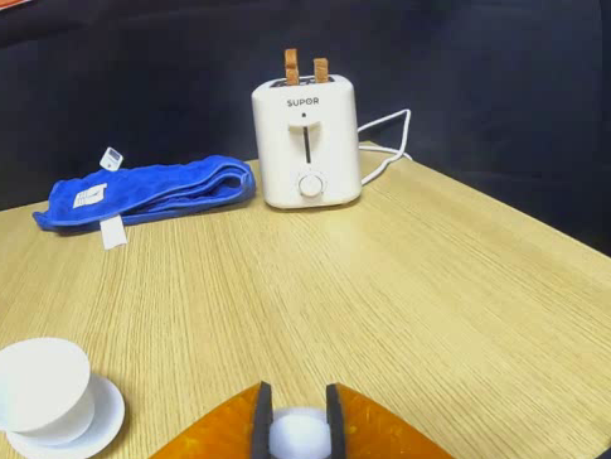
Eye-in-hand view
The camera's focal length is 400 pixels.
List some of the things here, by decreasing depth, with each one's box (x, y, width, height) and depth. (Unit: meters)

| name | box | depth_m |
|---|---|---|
| blue towel | [33, 155, 223, 76] | 0.576 |
| white toaster | [252, 74, 110, 134] | 0.495 |

